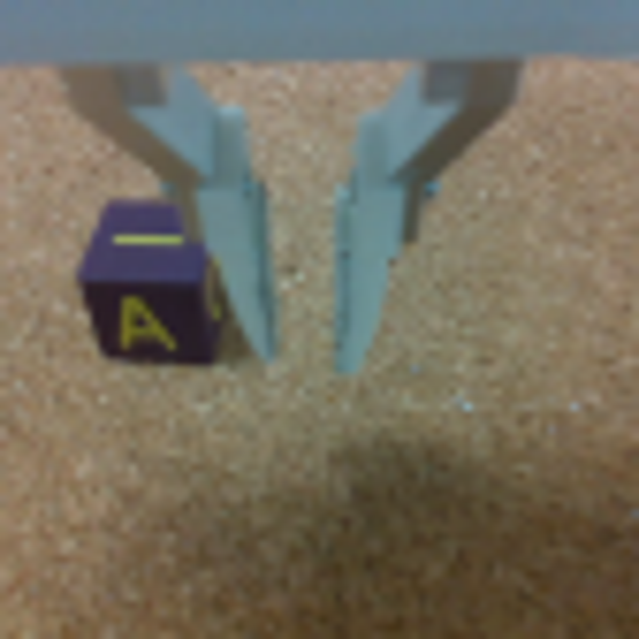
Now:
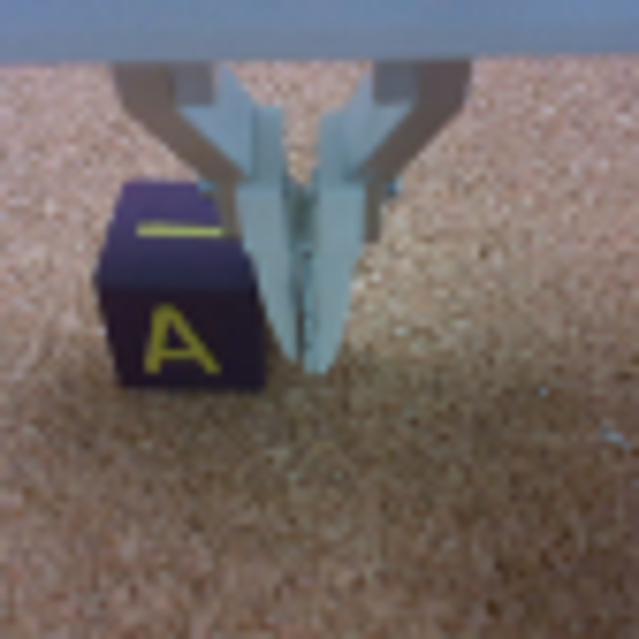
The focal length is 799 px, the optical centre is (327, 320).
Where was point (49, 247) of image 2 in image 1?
[49, 251]
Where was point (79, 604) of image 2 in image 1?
[40, 507]
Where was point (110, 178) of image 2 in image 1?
[104, 198]
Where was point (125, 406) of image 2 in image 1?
[92, 370]
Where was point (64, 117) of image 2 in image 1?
[74, 150]
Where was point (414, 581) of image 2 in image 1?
[293, 502]
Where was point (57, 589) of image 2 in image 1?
[26, 495]
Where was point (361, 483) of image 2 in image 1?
[265, 431]
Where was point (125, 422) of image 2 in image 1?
[91, 381]
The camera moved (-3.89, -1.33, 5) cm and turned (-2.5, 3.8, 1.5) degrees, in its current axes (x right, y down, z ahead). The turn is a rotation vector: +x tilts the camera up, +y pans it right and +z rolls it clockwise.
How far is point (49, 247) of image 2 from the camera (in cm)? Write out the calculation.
Same point in image 1: (49, 251)
Lens distortion: small
Without the rotation = (49, 251) rotated by (2.5, -3.8, -1.5) degrees = (-16, 222)
Parallax in x = -16 − 49 = -65 px
Pixels from centre = -16 − 327 = -343 px
Depth = (focal length × move right − pixels from centre × move ahead) ÷ parallax = (799 × (-3.89) − (-343) × 5) ÷ (-65) = (-3108.11 − (-1715)) ÷ (-65) = -1393.11 ÷ (-65) = 21.4 cm
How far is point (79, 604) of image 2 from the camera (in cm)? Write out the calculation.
Same point in image 1: (40, 507)
Lens distortion: small
Without the rotation = (40, 507) rotated by (2.5, -3.8, -1.5) degrees = (-14, 483)
Parallax in y = 483 − 604 = -121 px
Pixels from centre = 483 − 320 = 163 px
Depth = (focal length × move down − pixels from centre × move ahead) ÷ parallax = (799 × (-1.33) − 163 × 5) ÷ (-121) = (-1062.67 − 815) ÷ (-121) = -1877.67 ÷ (-121) = 15.5 cm
